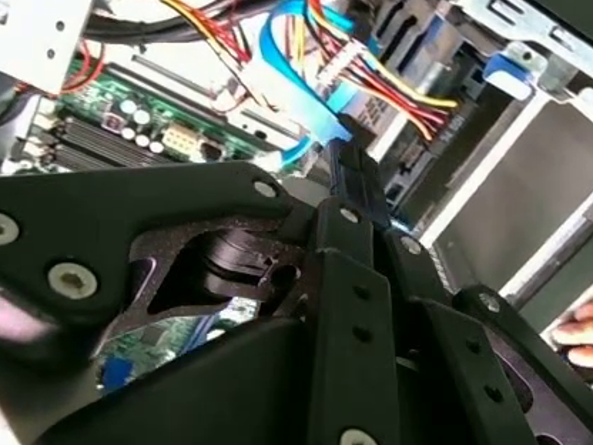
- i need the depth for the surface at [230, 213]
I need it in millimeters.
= 104
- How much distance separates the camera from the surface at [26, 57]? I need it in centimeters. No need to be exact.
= 18
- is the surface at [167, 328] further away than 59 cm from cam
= no
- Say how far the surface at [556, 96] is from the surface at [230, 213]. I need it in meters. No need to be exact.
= 0.16
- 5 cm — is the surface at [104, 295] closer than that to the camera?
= no
